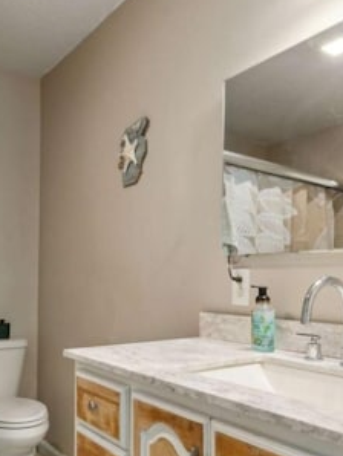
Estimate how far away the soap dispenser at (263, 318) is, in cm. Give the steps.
Opposite edges: (263, 285), (263, 351)
Real span: about 20.1 cm
Span in the image = 351 - 285 = 66 px
Focal length: about 460 px
Distance from the camera = focal length * real span / span in the image = 460 * 20.1 / 66 = 140.1 cm
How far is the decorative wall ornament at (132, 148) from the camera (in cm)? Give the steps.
Opposite edges: (137, 119), (129, 187)
Real span: about 31.5 cm
Span in the image = sqrt((137 - 129)^2 + (187 - 119)^2) = 68 px
Distance from the camera = focal length * real span / span in the image = 460 * 31.5 / 68 = 213.1 cm
